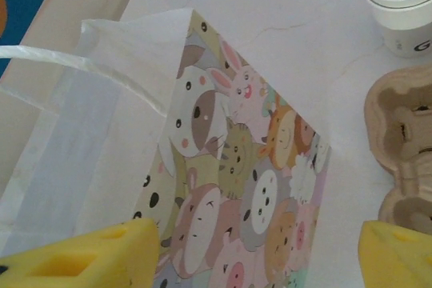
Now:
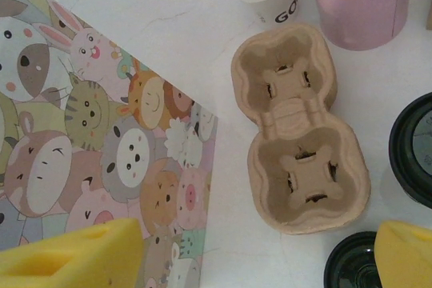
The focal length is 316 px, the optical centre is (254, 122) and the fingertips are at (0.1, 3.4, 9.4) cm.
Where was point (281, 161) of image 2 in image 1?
[411, 218]
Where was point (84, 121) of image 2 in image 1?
[232, 168]
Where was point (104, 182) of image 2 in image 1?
[240, 232]
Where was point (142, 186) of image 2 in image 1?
[267, 230]
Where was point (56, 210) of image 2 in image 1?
[203, 267]
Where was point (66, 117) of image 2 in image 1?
[220, 167]
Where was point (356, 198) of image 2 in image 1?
out of view
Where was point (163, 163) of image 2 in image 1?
[286, 204]
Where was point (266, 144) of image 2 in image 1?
[402, 200]
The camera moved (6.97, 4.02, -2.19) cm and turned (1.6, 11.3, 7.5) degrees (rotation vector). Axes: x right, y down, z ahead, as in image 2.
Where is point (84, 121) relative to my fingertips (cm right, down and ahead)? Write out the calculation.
Same point in image 1: (232, 168)
Lens distortion: small
Without the rotation = (232, 168) rotated by (-1.6, -11.3, -7.5) degrees = (175, 185)
Disparity in x = 175 − 84 = 91 px
Pixels from centre = 175 − 254 = -79 px
Depth = (focal length × move right − pixels from centre × move ahead) / disparity = (316 × 6.97 − (-79) × (-2.19)) / 91 = (2202.52 − 173.01) / 91 = 2029.51 / 91 = 22.3 cm
Right of the camera = (x − centre x) × depth / focal length = (84 − 254) × 22.3 / 316 = -12.0 cm
Down from the camera = (y − centre y) × depth / focal length = (121 − 122) × 22.3 / 316 = -0.1 cm
From the fingertips = (right, down, depth) − fingertips = (-12.0, -0.1, 22.3) − (0.1, 3.4, 9.4) = (-12.1, -3.5, 12.9) cm
Would closing now pinch that exact spot? no
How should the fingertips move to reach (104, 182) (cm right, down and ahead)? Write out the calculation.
Same point in image 1: (240, 232)
Lens distortion: small
Without the rotation = (240, 232) rotated by (-1.6, -11.3, -7.5) degrees = (192, 250)
Disparity in x = 192 − 104 = 88 px
Pixels from centre = 192 − 254 = -62 px
Depth = (focal length × move right − pixels from centre × move ahead) / disparity = (316 × 6.97 − (-62) × (-2.19)) / 88 = (2202.52 − 135.78) / 88 = 2066.74 / 88 = 23.5 cm
Right of the camera = (x − centre x) × depth / focal length = (104 − 254) × 23.5 / 316 = -11.2 cm
Down from the camera = (y − centre y) × depth / focal length = (182 − 122) × 23.5 / 316 = 4.5 cm
From the fingertips = (right, down, depth) − fingertips = (-11.2, 4.5, 23.5) − (0.1, 3.4, 9.4) = (-11.3, 1.1, 14.1) cm
Would closing now pinch that exact spot? no
